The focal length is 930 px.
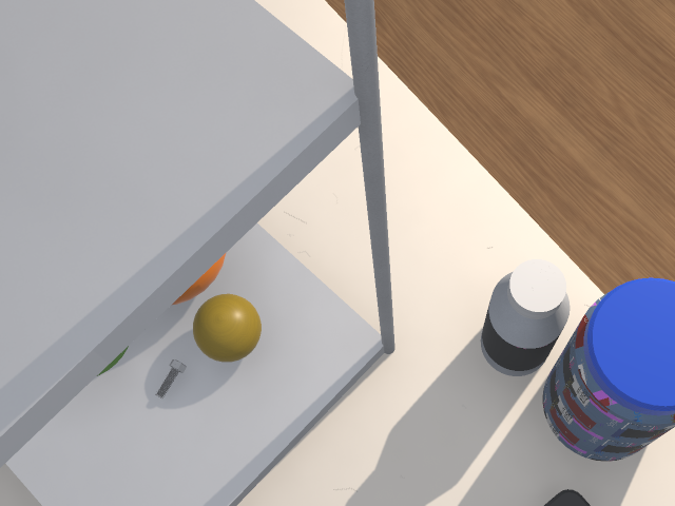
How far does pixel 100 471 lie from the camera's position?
57.7 cm

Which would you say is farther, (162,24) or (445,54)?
(445,54)

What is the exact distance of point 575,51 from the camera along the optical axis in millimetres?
1397

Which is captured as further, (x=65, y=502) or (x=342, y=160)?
(x=342, y=160)

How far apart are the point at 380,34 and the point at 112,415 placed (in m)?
0.974

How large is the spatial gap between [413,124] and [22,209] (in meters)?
0.407

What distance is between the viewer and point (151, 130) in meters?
0.305

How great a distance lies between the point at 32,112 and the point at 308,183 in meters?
0.355

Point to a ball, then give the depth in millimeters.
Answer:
[227, 328], 561 millimeters

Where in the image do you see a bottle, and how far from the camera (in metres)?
(525, 317), 0.507 metres

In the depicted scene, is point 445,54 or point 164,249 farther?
point 445,54

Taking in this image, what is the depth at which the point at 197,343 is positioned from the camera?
57.2 cm

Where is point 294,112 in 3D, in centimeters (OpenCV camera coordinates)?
(-1.4, -4.6, 30.4)

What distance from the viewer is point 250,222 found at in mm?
305

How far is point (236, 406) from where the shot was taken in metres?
0.586

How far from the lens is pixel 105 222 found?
0.295 metres

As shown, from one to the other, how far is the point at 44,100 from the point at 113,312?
8.1 cm

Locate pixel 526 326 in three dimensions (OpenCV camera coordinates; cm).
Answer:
(10.4, 4.0, 51.1)

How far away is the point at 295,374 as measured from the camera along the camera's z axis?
59.0 centimetres

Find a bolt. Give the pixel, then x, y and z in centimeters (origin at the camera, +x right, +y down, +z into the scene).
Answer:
[171,376], at (-10.5, 7.8, 58.9)
